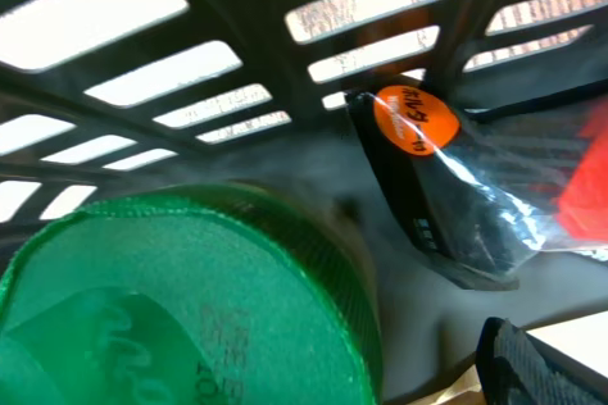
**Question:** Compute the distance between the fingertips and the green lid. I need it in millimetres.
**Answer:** It measures 43 mm.

